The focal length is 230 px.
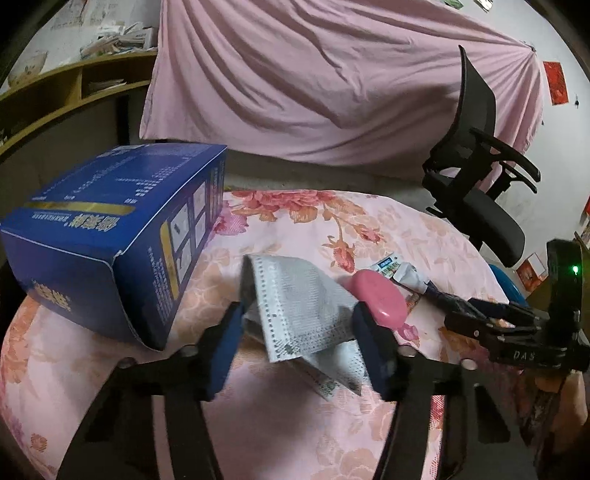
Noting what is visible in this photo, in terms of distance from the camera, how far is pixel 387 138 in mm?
862

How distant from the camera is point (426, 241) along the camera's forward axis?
284 millimetres

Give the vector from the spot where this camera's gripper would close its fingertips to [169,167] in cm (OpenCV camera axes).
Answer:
(-8.7, -9.1, 0.1)

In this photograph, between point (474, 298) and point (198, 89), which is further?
point (198, 89)

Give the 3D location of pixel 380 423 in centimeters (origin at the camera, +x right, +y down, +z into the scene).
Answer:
(5.2, 10.6, 10.1)

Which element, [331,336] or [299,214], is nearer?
[331,336]

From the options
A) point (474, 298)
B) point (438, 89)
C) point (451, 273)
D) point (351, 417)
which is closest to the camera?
point (351, 417)

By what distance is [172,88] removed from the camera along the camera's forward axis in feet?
2.21

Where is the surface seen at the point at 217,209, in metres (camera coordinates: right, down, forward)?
(-0.081, -0.041, 0.222)

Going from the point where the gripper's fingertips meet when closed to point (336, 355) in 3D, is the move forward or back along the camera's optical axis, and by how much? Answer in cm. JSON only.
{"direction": "back", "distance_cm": 2.2}

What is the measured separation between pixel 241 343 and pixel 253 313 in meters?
0.04

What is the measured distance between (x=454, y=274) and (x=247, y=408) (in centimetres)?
28.9

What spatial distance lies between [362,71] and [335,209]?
811 millimetres

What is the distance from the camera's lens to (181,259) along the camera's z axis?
13.1 cm

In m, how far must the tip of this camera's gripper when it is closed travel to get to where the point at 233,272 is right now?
0.06

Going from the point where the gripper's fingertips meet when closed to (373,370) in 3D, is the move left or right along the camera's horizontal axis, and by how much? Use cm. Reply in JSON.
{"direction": "right", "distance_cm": 3.0}

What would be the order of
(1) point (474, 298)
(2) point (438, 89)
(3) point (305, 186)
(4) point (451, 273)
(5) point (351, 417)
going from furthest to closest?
1. (3) point (305, 186)
2. (2) point (438, 89)
3. (4) point (451, 273)
4. (1) point (474, 298)
5. (5) point (351, 417)

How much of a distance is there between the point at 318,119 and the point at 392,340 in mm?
946

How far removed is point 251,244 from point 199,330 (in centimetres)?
9.3

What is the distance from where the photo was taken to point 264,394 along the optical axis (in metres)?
0.11

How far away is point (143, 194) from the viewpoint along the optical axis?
0.10m

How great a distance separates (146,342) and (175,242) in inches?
2.34

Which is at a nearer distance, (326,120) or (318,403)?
(318,403)

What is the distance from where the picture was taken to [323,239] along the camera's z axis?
0.23 meters

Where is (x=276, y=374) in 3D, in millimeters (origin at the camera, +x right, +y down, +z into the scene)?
(-11, 73, 118)

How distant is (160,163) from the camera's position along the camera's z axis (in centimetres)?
13.5

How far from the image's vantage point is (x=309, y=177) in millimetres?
1105
